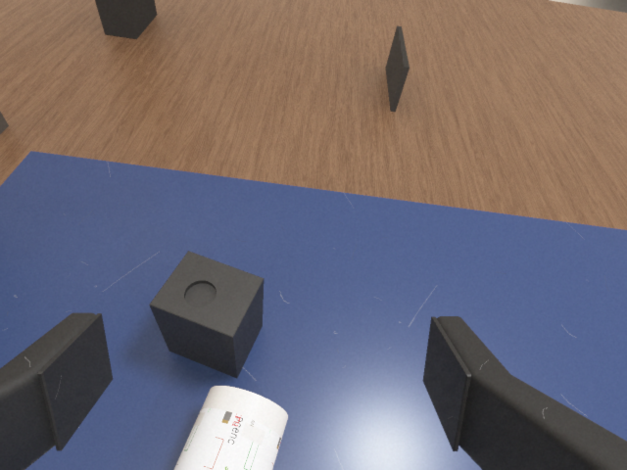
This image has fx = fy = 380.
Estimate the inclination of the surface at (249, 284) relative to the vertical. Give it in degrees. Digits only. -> 90
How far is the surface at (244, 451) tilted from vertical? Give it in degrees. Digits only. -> 69
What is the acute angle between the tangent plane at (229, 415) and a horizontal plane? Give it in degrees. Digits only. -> 11
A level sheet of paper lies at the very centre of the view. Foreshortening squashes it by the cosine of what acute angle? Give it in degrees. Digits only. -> 40
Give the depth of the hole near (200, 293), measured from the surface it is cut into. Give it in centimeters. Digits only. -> 0.4
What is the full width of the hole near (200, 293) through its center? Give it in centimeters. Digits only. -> 2.2
